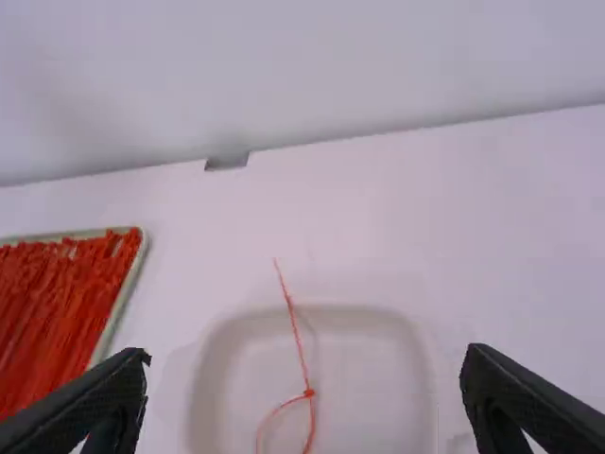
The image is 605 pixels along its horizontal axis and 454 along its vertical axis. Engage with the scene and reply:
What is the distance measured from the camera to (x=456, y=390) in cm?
25.1

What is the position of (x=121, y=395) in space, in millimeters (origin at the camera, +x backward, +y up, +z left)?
(-82, -37, 41)

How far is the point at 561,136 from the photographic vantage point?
43.1cm

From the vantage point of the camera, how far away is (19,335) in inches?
15.60

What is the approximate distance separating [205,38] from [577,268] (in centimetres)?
45.9

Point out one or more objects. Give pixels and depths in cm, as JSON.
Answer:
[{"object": "small grey fitting", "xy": [227, 163], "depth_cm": 53.9}]

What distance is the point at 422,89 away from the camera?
1.536 feet

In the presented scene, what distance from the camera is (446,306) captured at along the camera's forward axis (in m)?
0.329

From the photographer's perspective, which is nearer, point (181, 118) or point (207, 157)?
point (181, 118)

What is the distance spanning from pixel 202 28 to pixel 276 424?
424 millimetres

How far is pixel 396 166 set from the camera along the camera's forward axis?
1.501 ft

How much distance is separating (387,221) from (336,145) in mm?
158

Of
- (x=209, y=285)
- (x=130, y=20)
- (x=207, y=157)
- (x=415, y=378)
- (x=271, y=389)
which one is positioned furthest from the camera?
(x=207, y=157)

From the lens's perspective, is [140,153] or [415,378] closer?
[415,378]

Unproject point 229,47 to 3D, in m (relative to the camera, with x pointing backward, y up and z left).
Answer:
(-0.445, 0.221, 0.090)

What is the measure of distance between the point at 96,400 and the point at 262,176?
0.442 metres

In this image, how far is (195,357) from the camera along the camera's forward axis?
30.2cm

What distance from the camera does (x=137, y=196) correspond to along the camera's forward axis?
532mm
